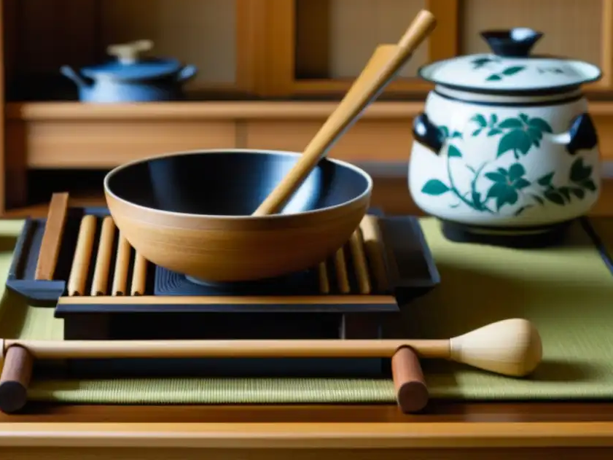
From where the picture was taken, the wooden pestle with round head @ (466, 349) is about 160.7 centimeters away.
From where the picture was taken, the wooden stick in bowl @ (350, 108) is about 172.1 centimeters away.
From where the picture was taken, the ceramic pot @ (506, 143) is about 190.2 centimeters away.
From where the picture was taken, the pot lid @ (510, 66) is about 192.6 centimeters away.
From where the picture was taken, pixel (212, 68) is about 247.0 centimeters away.
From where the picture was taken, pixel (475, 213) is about 193.9 centimeters away.
